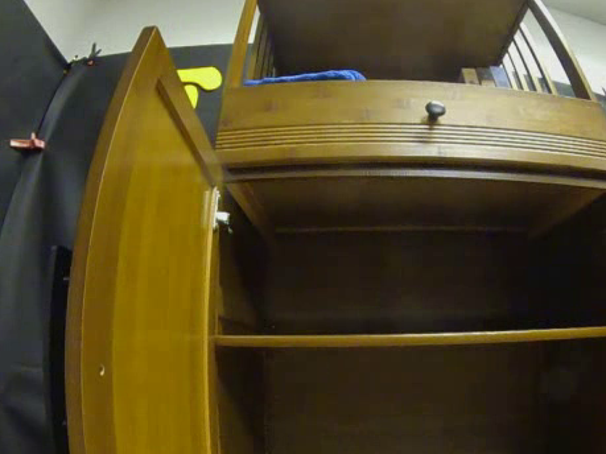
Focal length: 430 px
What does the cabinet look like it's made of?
Brown wood
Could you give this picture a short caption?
An open cabinet with empty shelves
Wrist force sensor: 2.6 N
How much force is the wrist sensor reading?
2.6 N
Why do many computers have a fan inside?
The fan moves air over the hot parts to keep them from overheating.
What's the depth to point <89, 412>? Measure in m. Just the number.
0.179
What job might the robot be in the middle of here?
It seems to be opening or closing a cabinet door, or putting something on a shelf inside.
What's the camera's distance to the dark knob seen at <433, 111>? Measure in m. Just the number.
0.512
